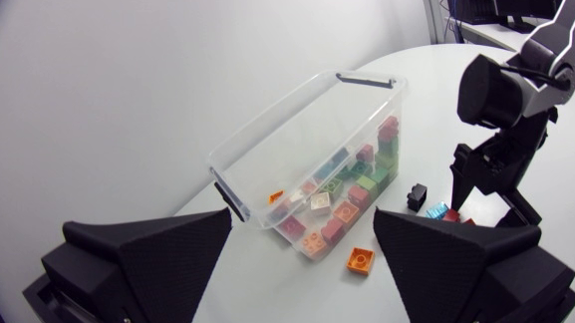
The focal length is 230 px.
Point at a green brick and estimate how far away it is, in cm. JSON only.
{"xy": [365, 182], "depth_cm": 31.7}
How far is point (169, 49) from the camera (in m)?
0.43
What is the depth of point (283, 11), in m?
0.58
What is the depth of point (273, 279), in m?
0.32
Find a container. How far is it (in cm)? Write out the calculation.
Pixel: (289, 155)
Endpoints: (283, 97), (366, 207)
Size in the image = √((366 − 283)² + (207 − 97)²) = 138 px
Physical size ≈ 22.9 cm
Distance = focal length × physical size / size in the image = 230 × 22.9 / 138 = 38.2 cm
